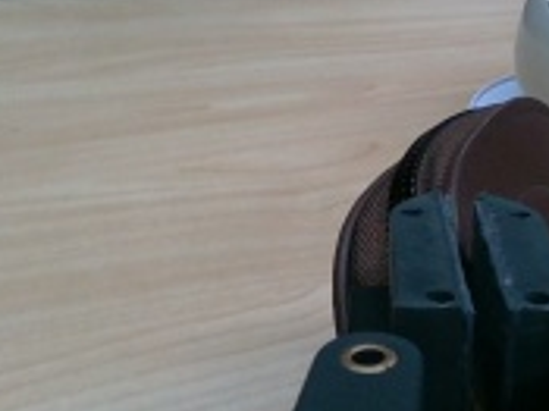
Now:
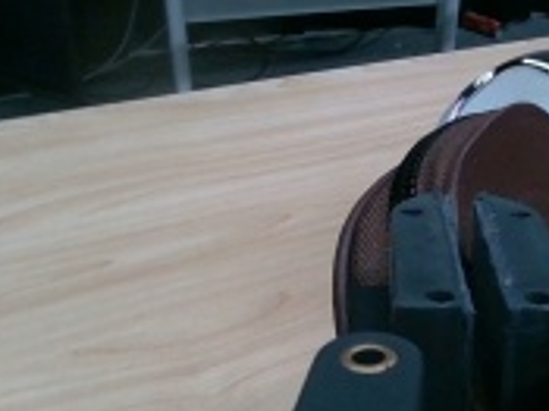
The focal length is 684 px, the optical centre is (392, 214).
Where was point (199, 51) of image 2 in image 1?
hidden
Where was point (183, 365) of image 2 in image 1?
[284, 187]
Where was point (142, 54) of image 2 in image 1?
hidden
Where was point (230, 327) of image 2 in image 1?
[326, 164]
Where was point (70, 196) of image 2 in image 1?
[167, 54]
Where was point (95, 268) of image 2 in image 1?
[196, 109]
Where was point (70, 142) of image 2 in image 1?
[162, 15]
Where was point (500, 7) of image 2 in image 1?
out of view
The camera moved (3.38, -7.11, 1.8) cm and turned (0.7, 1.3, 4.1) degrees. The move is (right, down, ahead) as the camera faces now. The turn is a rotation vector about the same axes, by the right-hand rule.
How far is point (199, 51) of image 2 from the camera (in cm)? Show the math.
Match in image 1: hidden, so can't triangulate
Estimated depth ≈ 213.7 cm
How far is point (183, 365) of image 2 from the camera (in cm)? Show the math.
Match in image 1: (284, 187)
Lens distortion: small
Corrected for the turn = (284, 187) rotated by (-0.7, -1.3, -4.1) degrees = (267, 204)
Disparity in y = 204 - 365 = -161 px
Pixels from centre = 204 - 214 = -10 px
Depth = (focal length * move down - pixels from centre * move ahead) / disparity = (684 * (-7.11) - (-10) * 1.8) / (-161) = (-4863.24 - (-18)) / (-161) = -4845.24 / (-161) = 30.1 cm
